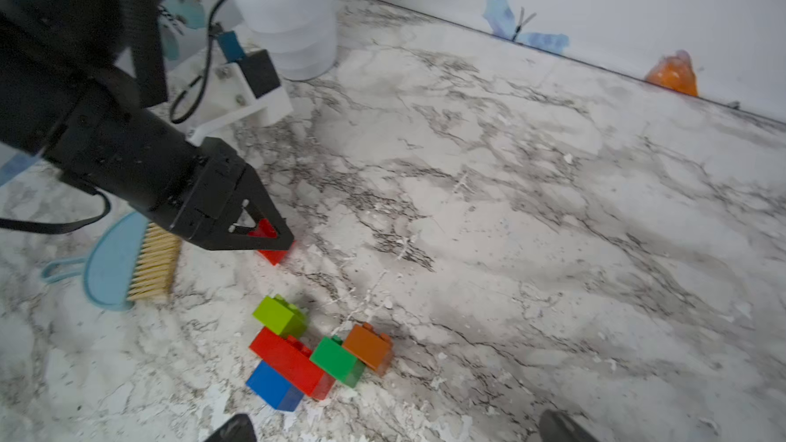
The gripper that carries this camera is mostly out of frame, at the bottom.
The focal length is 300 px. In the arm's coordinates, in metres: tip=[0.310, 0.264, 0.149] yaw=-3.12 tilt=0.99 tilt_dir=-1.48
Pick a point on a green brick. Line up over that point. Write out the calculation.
Green brick: pixel (280, 315)
Spot straight below the gripper: (412, 441)
Offset right in the picture ≈ -0.101 m
Offset up in the picture ≈ 0.081 m
Picture right, in the arm's axes = (cos(yaw), sin(yaw)) = (cos(-3.12), sin(-3.12)) = (-1.000, -0.022)
Picture up, in the arm's axes = (-sin(yaw), cos(yaw)) = (0.022, -1.000)
Move = offset right · picture right + offset up · picture up = -0.101 · (-1.000, -0.022) + 0.081 · (0.022, -1.000) = (0.103, -0.079) m
Goal = tip + move = (0.310, 0.264) + (0.103, -0.079) = (0.413, 0.185) m
Distance to move = √(0.103² + (-0.079)²) = 0.130 m
Already lined up (within 0.02 m)? 0.130 ≥ 0.02, so no
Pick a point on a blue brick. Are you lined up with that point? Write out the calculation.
Blue brick: pixel (280, 394)
Spot straight below the gripper: (412, 441)
Offset right in the picture ≈ -0.091 m
Offset up in the picture ≈ 0.026 m
Picture right, in the arm's axes = (cos(yaw), sin(yaw)) = (cos(-3.12), sin(-3.12)) = (-1.000, -0.022)
Picture up, in the arm's axes = (-sin(yaw), cos(yaw)) = (0.022, -1.000)
Move = offset right · picture right + offset up · picture up = -0.091 · (-1.000, -0.022) + 0.026 · (0.022, -1.000) = (0.092, -0.024) m
Goal = tip + move = (0.310, 0.264) + (0.092, -0.024) = (0.402, 0.240) m
Distance to move = √(0.092² + (-0.024)²) = 0.095 m
Lined up (within 0.02 m)? 0.095 ≥ 0.02, so no
